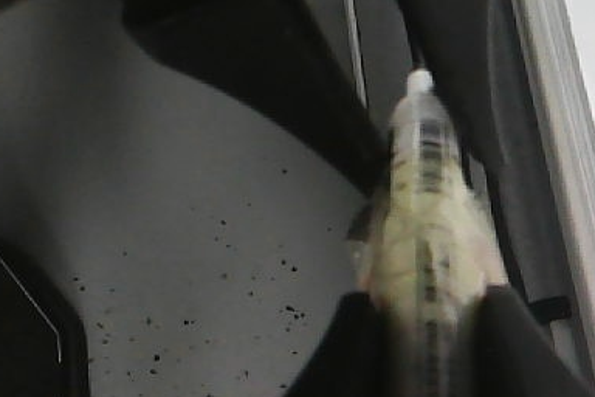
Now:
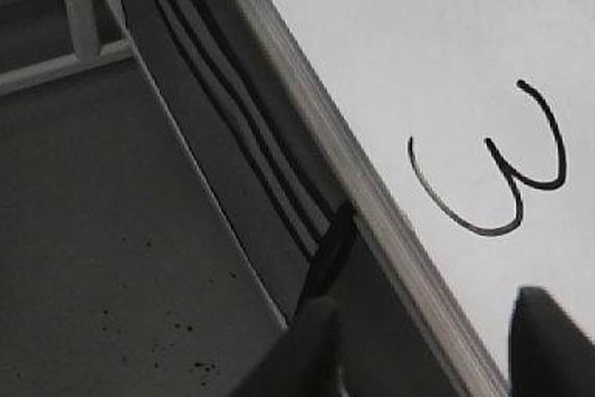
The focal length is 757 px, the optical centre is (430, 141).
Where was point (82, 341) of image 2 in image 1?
[192, 243]
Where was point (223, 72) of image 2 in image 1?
hidden
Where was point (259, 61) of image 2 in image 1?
[506, 93]
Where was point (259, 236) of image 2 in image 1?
hidden
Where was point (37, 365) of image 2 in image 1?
[145, 249]
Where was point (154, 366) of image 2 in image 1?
[247, 293]
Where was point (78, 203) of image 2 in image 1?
[233, 106]
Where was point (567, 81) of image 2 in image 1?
out of view
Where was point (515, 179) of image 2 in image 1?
out of view
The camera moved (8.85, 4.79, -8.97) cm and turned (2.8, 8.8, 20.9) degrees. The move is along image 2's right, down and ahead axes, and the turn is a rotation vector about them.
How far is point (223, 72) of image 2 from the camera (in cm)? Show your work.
In image 1: hidden, so can't triangulate
Estimated depth ~ 58.5 cm
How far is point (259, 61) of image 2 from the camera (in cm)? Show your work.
In image 1: (506, 93)
Lens distortion: small
Without the rotation = (506, 93) rotated by (-2.8, -8.8, -20.9) degrees = (377, 127)
Disparity in x = 377 - 259 = 118 px
Pixels from centre = 377 - 430 = -53 px
Depth = (focal length * move right - pixels from centre * move ahead) / disparity = (757 * 8.85 - (-53) * (-8.97)) / 118 = (6699.45 - 475.41) / 118 = 6224.04 / 118 = 52.7 cm
